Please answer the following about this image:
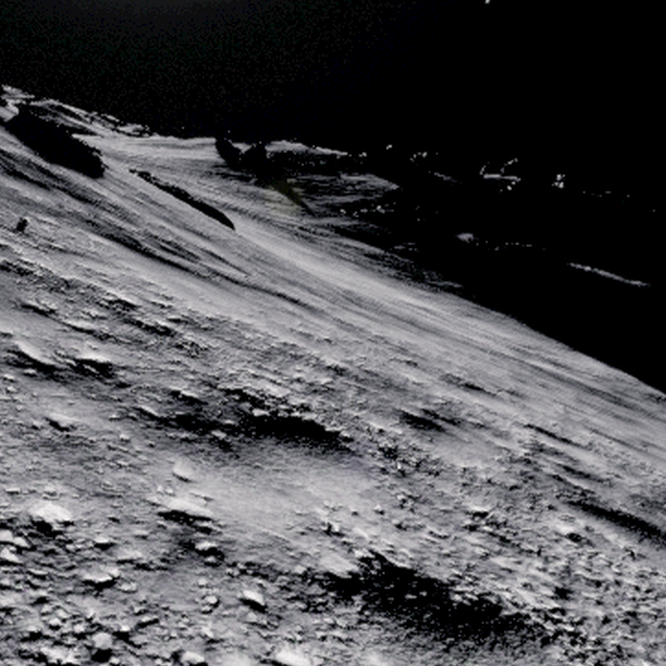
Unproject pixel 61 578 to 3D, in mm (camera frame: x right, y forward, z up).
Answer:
(-569, 1238, -512)

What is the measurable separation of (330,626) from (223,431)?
0.96 metres

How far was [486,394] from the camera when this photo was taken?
6288 millimetres

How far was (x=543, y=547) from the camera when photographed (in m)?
2.61

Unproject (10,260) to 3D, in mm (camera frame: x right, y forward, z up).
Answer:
(-1699, 3046, 385)

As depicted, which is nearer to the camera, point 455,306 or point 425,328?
point 425,328

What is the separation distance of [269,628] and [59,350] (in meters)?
1.42

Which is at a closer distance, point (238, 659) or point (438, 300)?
point (238, 659)

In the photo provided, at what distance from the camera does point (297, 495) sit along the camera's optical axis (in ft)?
6.70

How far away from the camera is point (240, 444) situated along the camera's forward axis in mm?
2222

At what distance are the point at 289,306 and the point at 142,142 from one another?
259 ft

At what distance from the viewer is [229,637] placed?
129cm

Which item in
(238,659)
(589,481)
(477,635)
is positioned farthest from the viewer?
(589,481)

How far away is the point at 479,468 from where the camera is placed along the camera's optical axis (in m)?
3.38

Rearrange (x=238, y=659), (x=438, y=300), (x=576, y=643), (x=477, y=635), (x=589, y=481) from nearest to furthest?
(x=238, y=659) → (x=477, y=635) → (x=576, y=643) → (x=589, y=481) → (x=438, y=300)

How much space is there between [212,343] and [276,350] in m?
0.60

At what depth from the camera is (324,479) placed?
2.27 metres

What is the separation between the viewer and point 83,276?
3382mm

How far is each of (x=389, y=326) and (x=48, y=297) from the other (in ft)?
22.1

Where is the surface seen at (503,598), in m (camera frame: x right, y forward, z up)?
(0.56, 1.99, -0.88)

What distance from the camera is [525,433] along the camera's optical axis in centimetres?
500

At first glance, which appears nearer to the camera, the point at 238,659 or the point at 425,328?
the point at 238,659

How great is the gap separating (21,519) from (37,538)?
7cm
